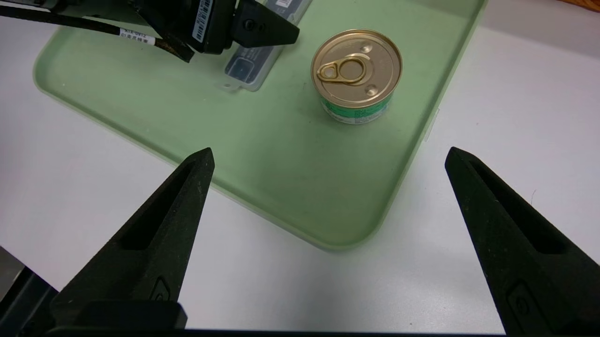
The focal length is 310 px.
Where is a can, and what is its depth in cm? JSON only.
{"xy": [357, 60], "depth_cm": 22.6}
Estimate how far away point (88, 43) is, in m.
0.322
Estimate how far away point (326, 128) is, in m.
0.254
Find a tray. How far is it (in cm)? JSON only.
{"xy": [311, 169], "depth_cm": 24.7}
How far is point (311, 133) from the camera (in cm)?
25.5
